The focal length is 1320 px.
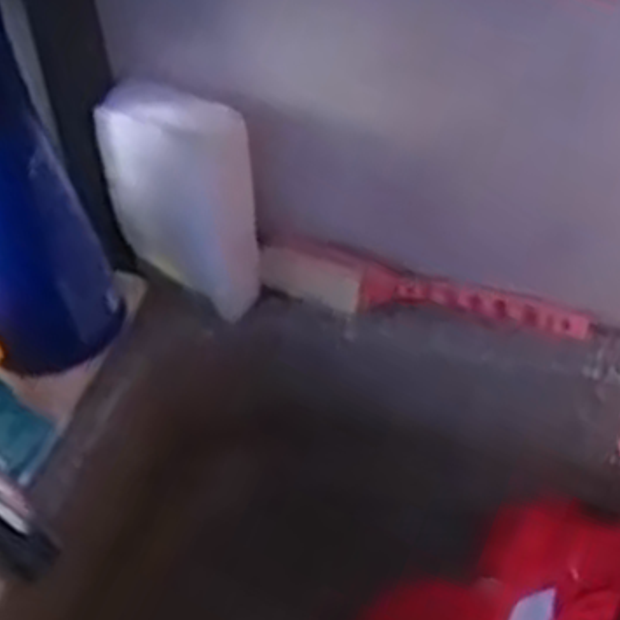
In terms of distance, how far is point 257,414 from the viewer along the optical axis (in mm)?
950

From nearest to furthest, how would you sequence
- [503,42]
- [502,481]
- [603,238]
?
[503,42] → [603,238] → [502,481]

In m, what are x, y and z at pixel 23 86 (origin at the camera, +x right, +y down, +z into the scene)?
(-0.162, -0.128, 0.765)

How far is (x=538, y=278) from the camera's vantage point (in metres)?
0.86

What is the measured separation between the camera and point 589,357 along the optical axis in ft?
2.64

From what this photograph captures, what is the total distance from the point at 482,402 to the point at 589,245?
0.13 m

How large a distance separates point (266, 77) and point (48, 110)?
12.9cm

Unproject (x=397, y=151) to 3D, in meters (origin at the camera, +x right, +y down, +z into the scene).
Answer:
(0.055, -0.100, 0.820)

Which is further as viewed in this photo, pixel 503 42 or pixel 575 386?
pixel 575 386

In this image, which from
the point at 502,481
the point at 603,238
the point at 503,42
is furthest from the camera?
the point at 502,481

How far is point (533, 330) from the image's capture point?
816 mm

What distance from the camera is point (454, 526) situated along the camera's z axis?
38.88 inches

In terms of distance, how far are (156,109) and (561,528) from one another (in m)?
0.37

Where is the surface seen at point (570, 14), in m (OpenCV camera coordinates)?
(0.135, -0.154, 0.671)

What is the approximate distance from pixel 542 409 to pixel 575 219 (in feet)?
0.42

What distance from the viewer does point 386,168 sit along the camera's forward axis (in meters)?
0.83

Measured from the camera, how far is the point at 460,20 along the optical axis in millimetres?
712

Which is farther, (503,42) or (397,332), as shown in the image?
(397,332)

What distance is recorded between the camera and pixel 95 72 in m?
0.82

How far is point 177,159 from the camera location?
0.80m

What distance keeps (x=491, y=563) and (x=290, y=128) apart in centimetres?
32.5

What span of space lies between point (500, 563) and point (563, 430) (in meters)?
0.11

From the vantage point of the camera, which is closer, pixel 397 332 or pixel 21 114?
pixel 21 114
